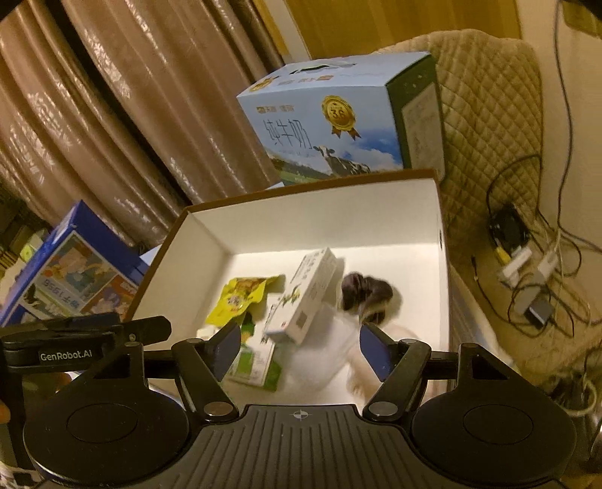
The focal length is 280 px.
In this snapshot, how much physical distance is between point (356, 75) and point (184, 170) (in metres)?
1.306

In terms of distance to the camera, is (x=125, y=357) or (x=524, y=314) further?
(x=524, y=314)

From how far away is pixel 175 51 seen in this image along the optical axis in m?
0.900

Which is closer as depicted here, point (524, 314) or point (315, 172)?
point (315, 172)

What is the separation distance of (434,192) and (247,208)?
0.752 ft

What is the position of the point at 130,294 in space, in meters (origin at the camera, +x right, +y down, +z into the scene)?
(-0.276, 0.056, 0.395)

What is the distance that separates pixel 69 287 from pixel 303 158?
42.0 cm

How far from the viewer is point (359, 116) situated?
0.270 meters

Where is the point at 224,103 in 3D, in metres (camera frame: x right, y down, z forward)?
(-0.378, -0.770, 1.192)

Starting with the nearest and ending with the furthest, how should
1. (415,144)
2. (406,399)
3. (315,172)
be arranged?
(406,399)
(415,144)
(315,172)

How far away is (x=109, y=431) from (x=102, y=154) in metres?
1.576

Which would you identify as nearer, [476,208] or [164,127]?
[476,208]

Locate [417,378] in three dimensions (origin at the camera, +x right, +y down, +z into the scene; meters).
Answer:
(0.033, 0.034, 0.071)

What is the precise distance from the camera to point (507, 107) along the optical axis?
40.2 centimetres

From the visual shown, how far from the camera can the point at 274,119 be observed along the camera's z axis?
1.234 ft

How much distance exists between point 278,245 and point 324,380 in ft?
0.686

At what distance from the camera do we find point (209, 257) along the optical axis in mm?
436

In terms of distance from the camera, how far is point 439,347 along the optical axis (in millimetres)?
256

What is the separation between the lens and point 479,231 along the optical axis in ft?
1.994

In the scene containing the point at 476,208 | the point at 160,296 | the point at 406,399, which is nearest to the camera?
the point at 406,399

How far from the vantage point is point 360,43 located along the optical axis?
0.370 m

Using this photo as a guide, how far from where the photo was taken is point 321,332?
0.318 metres

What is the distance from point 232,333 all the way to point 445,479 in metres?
0.104
